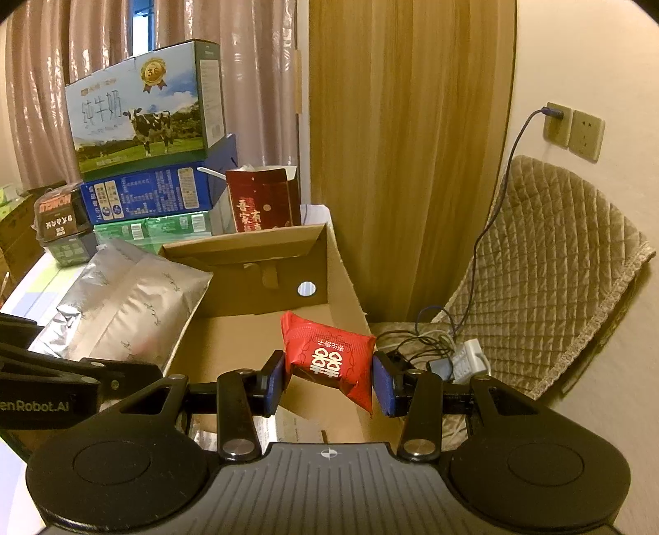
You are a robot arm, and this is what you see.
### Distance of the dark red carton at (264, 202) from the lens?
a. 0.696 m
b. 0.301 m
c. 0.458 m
c.

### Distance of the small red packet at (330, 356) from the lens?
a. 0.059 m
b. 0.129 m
b.

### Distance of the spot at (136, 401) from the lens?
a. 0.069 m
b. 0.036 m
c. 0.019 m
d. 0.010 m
a.

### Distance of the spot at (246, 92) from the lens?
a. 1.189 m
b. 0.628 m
a.

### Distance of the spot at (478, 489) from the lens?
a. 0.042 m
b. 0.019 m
a.

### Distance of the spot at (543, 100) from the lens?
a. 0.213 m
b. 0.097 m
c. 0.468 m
c.

